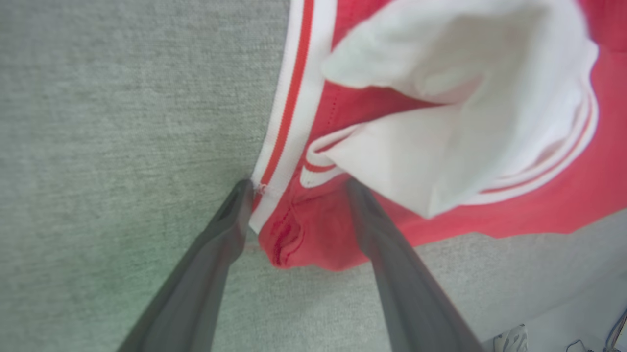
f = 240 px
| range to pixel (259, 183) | 9.3cm |
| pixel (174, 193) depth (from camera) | 8.5cm |
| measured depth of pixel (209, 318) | 6.3cm |
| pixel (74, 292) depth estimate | 8.4cm |
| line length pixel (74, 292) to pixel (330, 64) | 12.6cm |
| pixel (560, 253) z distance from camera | 15.6cm |
